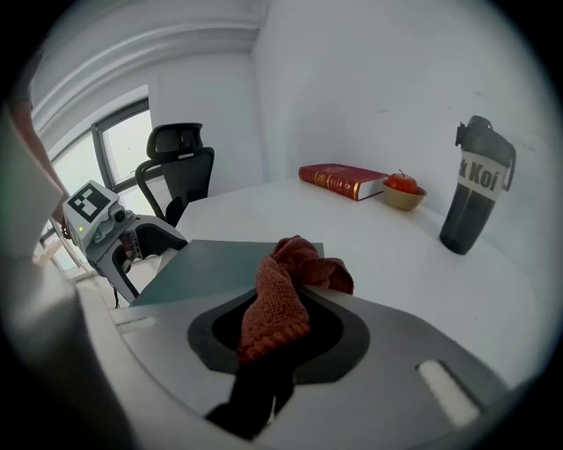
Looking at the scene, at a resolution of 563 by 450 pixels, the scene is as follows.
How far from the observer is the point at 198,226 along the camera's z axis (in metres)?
0.280

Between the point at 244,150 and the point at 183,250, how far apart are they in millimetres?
1350

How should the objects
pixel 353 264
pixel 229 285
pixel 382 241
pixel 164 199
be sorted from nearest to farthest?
pixel 229 285 → pixel 353 264 → pixel 382 241 → pixel 164 199

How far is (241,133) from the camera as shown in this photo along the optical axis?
118.3 cm

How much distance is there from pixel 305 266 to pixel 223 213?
280 millimetres

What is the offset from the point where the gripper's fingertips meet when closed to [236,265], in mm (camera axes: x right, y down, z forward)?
(-49, 5, 50)

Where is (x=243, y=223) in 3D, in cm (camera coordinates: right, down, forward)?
(-7.9, 0.9, 27.1)

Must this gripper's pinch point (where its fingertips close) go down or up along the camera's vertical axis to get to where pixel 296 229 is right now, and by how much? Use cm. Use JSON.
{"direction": "up", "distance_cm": 3.5}

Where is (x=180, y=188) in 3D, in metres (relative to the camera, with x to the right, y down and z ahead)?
(-0.666, -0.206, 0.748)

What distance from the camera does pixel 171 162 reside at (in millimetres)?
534

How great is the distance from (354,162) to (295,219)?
38.4 cm

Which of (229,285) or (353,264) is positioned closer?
(229,285)

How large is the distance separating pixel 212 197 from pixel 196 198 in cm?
56.5

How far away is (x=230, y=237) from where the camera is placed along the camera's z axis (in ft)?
0.764

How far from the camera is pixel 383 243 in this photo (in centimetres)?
18.0

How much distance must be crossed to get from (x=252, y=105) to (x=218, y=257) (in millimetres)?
1541

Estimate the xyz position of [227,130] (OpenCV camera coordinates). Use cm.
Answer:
(-53.3, -88.5, 112.1)

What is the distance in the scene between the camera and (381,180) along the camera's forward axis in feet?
1.058

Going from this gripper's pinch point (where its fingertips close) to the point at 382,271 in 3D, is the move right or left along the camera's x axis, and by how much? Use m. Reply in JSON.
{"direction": "right", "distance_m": 0.136}

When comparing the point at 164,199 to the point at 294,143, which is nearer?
the point at 294,143

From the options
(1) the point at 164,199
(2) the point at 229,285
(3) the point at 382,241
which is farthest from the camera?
(1) the point at 164,199

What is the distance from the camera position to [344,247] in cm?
18.6

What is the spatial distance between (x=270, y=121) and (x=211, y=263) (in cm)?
117.0

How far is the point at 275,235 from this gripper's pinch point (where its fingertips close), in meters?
0.125

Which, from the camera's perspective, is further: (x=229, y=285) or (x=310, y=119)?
(x=310, y=119)

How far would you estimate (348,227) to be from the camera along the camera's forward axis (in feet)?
0.745

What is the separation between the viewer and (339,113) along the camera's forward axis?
0.421 meters
